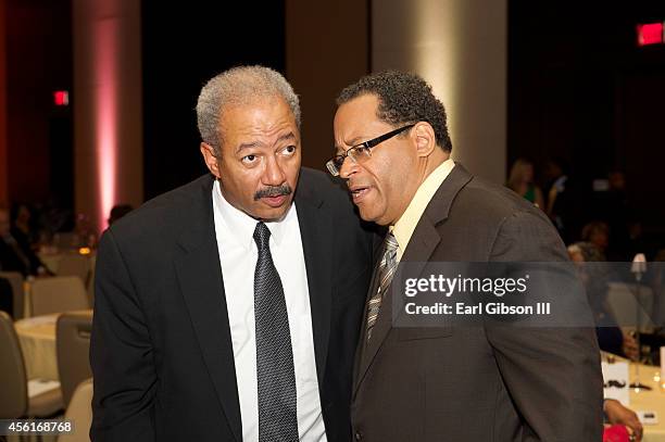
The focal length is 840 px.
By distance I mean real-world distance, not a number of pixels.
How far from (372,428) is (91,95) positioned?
9.39 metres

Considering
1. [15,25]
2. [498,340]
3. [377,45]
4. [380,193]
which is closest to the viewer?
[498,340]

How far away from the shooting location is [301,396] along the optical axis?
6.26ft

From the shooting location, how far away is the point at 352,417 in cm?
171

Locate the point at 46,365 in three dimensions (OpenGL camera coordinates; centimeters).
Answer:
(-162, -82, -472)

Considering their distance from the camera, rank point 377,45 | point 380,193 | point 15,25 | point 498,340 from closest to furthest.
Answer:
point 498,340
point 380,193
point 377,45
point 15,25

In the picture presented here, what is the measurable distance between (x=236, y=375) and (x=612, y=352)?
2.13m

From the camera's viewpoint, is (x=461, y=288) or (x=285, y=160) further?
(x=285, y=160)

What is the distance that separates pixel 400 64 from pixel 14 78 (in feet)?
35.4

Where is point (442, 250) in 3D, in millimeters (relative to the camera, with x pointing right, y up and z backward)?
(211, -56, -1599)

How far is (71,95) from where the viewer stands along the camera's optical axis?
49.7ft

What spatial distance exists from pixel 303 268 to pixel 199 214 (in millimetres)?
277

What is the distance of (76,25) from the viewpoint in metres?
10.4

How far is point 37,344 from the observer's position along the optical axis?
4.66 metres

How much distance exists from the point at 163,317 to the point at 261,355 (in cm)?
23

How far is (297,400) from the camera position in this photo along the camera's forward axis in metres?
1.89

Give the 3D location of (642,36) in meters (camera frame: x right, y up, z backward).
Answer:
(4.17, 2.48, -11.22)

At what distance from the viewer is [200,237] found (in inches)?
74.9

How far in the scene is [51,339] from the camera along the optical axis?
4.60m

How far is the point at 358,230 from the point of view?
6.74 ft

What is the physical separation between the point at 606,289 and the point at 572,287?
2088 millimetres

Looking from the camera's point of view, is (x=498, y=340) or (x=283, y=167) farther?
(x=283, y=167)

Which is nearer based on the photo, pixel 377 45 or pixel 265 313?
pixel 265 313
